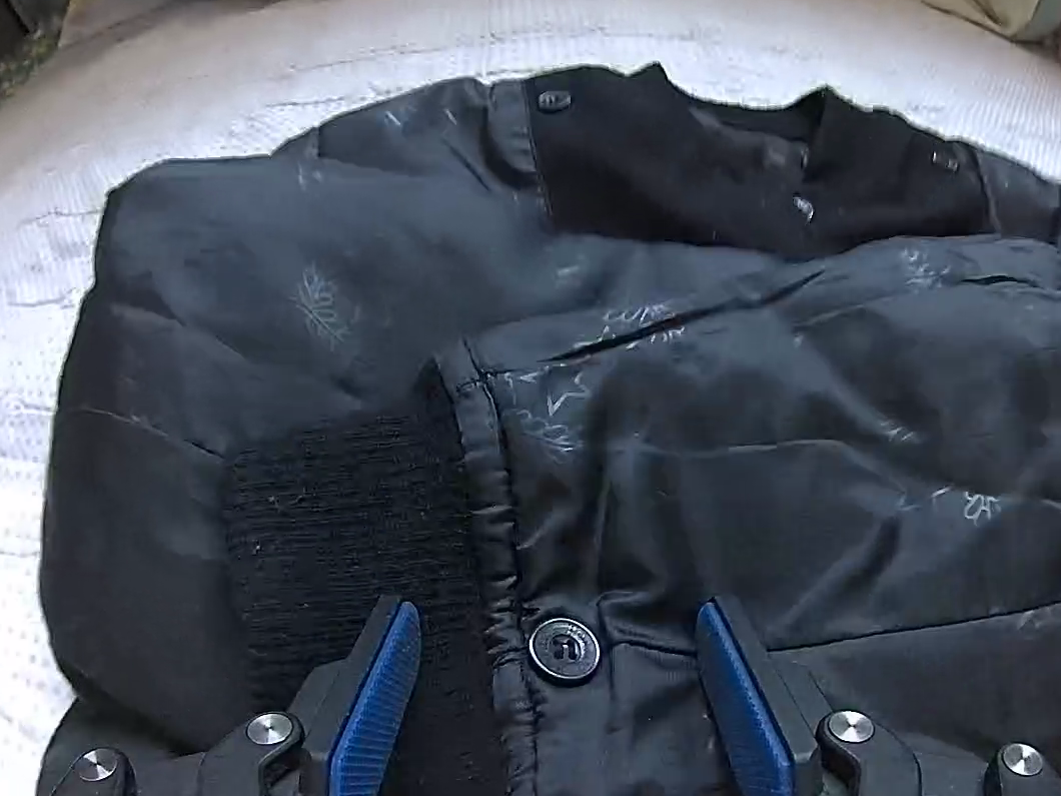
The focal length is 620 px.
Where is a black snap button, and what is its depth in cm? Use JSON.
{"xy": [566, 646], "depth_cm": 10.4}
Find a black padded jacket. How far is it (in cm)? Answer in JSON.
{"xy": [769, 398], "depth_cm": 12.5}
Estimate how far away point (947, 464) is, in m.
0.119
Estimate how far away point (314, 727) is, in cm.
7.5
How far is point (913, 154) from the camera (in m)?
0.241
